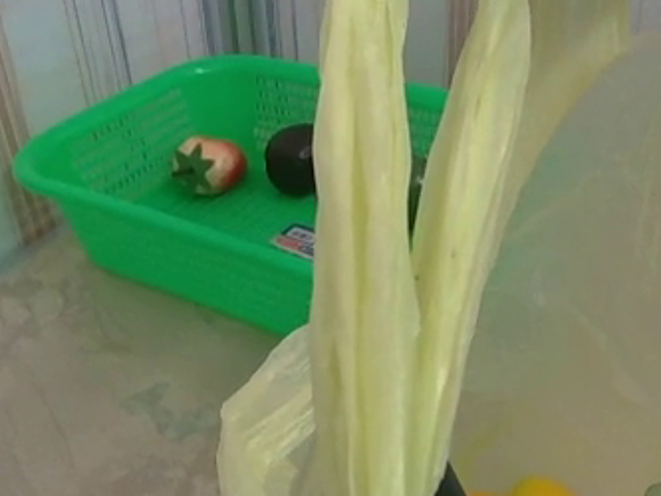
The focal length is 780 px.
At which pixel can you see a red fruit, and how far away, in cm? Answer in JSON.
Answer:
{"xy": [209, 165], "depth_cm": 66.6}

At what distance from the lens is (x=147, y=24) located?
0.75 metres

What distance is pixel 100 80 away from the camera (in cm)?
71.5

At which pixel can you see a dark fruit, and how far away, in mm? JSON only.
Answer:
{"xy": [292, 157], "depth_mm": 656}

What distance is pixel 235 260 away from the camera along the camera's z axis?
19.03 inches

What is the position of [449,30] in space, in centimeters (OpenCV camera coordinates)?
(11.6, -21.2, 73.4)

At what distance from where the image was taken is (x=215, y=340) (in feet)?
1.78

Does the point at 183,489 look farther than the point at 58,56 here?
No

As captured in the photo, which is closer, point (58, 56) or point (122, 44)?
point (58, 56)

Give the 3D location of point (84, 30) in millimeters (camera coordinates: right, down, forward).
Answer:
(-219, -194, 684)

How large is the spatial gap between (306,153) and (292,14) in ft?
0.76

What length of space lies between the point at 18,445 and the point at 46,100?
12.49 inches

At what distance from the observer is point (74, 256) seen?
25.12 inches

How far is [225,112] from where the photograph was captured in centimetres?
72.8

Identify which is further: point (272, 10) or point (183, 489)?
point (272, 10)

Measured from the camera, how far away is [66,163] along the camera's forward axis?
0.61 meters

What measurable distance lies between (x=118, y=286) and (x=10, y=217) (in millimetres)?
141

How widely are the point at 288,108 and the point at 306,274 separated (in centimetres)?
30.4

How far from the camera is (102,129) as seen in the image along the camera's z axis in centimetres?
64.0
